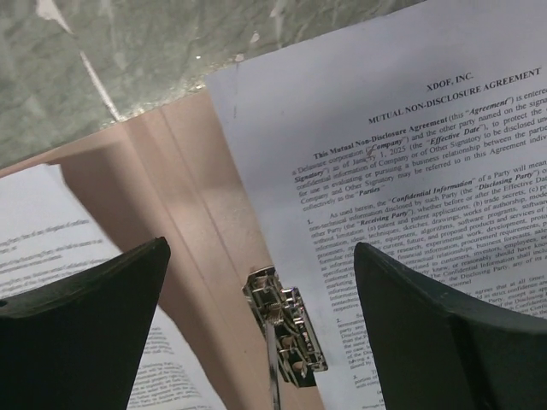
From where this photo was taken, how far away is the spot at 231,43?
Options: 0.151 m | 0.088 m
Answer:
0.151 m
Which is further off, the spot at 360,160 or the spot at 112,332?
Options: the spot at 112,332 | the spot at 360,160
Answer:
the spot at 360,160
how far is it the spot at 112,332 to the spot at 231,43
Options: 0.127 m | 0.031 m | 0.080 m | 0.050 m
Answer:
0.127 m
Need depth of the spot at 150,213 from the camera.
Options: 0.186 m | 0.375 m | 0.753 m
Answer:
0.186 m
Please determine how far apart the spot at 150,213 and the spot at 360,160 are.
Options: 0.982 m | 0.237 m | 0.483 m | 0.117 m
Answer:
0.117 m
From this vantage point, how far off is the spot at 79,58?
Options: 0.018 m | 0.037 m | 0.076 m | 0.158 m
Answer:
0.158 m
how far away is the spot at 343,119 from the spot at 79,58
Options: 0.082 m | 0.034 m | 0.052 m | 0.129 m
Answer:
0.129 m
